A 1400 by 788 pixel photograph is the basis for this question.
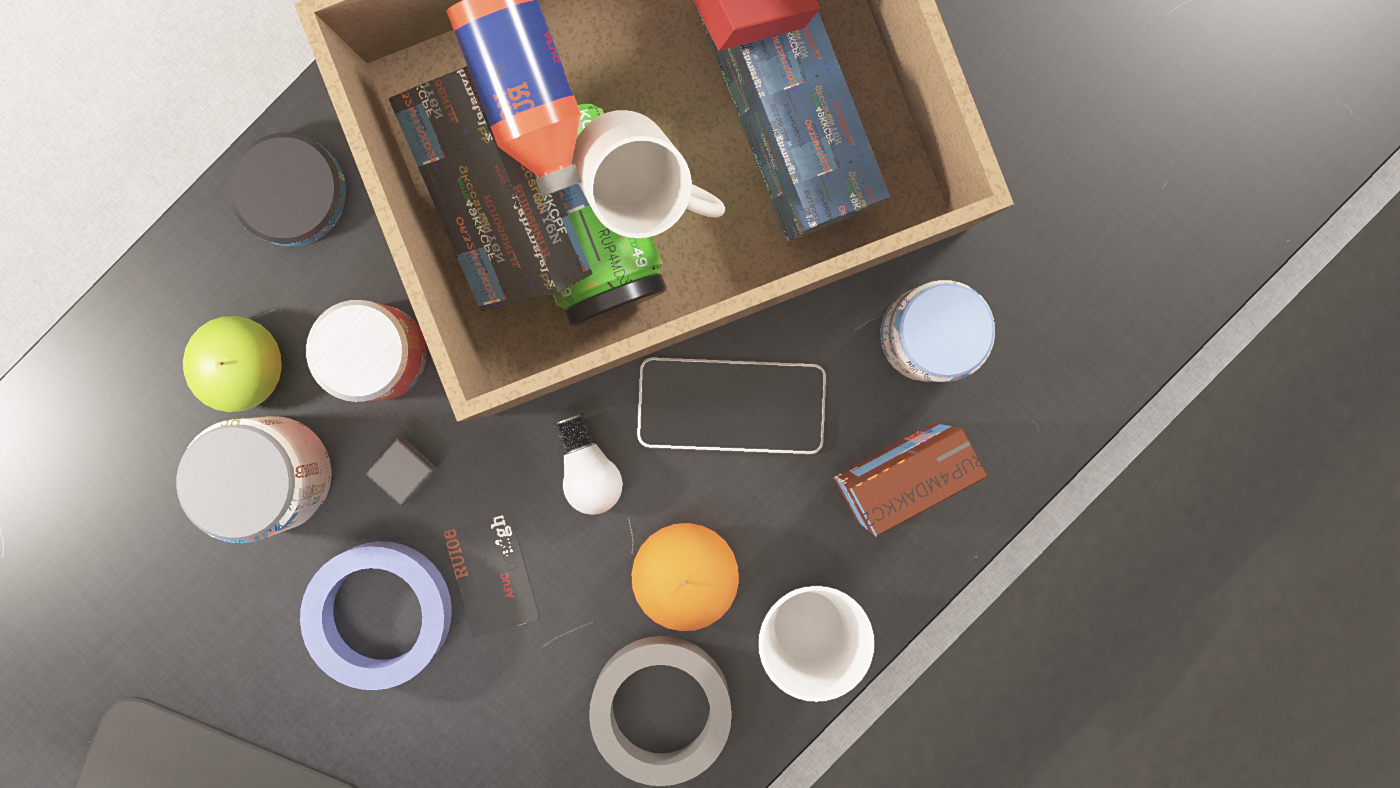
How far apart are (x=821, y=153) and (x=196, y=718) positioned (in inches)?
25.65

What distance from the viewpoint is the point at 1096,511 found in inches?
91.40

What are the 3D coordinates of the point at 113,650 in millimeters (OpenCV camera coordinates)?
(-457, 200, 1564)

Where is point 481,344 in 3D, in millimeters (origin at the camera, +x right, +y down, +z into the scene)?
(-170, -38, 1561)

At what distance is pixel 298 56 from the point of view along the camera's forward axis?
237.9 centimetres

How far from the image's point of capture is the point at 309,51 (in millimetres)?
2379

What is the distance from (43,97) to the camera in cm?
237.8

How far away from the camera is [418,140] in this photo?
4.866ft

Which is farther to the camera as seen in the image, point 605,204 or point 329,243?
point 329,243

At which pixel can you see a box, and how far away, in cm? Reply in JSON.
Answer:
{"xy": [487, 197], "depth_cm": 145.8}

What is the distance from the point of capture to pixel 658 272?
1.51 m

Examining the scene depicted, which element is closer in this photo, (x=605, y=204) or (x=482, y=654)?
(x=605, y=204)

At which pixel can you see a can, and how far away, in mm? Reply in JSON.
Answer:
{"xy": [287, 189], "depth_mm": 1527}

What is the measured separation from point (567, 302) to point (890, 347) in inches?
9.56

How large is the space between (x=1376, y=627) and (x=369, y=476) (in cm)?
73.3

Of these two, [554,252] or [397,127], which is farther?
[397,127]

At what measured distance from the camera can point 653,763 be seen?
1522 mm

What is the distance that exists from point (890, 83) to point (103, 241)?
46.70 inches

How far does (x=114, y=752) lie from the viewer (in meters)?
1.55
